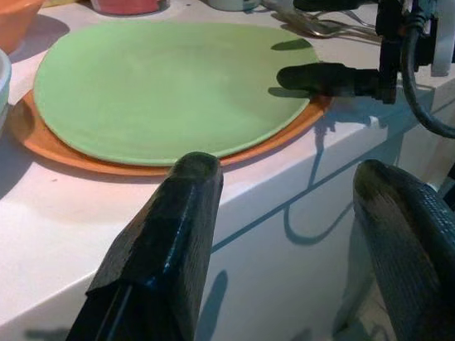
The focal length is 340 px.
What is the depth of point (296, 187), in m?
0.248
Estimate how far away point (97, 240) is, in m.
0.174
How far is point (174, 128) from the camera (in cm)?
24.0
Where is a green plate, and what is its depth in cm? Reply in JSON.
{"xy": [166, 88], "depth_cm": 27.9}
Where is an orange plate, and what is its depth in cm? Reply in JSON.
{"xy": [41, 138], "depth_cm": 21.6}
